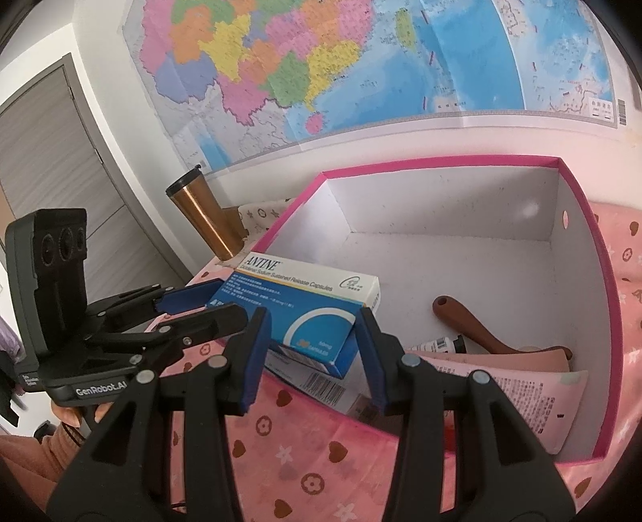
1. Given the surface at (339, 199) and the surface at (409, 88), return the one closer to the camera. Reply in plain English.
Depth-wise, of the surface at (339, 199) and the surface at (409, 88), the nearer is the surface at (409, 88).
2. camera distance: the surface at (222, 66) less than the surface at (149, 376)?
No.
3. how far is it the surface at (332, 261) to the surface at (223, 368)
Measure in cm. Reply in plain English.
Going straight from the surface at (332, 261) to the surface at (223, 368) covers 27.4 cm.
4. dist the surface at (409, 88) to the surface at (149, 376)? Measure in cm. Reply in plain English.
Taking depth into account, the surface at (409, 88) and the surface at (149, 376) are 31.0 cm apart.
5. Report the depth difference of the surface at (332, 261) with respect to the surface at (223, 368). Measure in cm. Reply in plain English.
How much farther the surface at (332, 261) is than the surface at (223, 368) from the camera: 26.6 cm.
